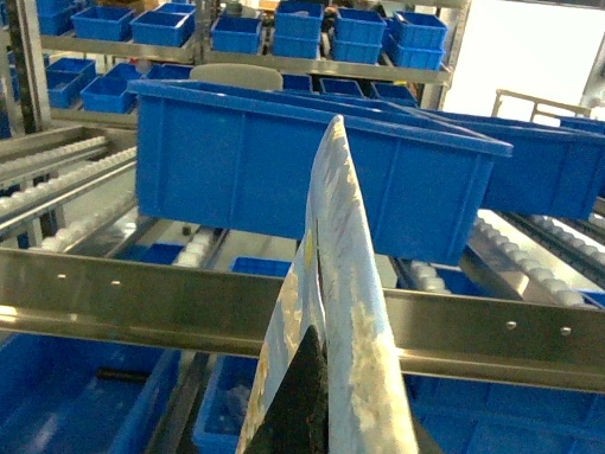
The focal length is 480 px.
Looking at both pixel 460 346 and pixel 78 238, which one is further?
pixel 78 238

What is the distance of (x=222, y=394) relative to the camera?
99.1 centimetres

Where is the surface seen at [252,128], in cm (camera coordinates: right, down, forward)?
(-6.3, -12.4, 59.7)

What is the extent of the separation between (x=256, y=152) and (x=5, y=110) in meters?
0.981

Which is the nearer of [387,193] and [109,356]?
[387,193]

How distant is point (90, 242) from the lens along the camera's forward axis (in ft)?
2.160

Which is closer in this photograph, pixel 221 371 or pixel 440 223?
pixel 440 223

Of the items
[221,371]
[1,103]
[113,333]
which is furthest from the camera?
[1,103]

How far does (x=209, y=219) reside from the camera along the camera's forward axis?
638 millimetres

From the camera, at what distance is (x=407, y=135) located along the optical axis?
58.5 cm

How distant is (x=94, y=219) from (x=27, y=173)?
0.429 meters

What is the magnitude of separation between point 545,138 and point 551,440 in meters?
0.558

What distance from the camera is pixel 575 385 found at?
1.755 ft

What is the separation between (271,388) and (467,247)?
689 mm

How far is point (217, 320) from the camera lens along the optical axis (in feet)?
1.741

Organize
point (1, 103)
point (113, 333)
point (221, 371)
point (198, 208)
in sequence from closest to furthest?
point (113, 333), point (198, 208), point (221, 371), point (1, 103)

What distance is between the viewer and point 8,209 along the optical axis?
74.0cm

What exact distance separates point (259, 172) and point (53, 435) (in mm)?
819

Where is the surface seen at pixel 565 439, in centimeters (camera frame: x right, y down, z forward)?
(48.1, 39.0, 88.1)

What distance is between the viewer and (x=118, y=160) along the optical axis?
45.07 inches

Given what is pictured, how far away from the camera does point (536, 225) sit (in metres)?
0.948

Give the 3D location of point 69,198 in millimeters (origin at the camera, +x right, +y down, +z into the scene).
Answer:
(-464, -57, 928)

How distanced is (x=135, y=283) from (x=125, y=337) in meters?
0.063
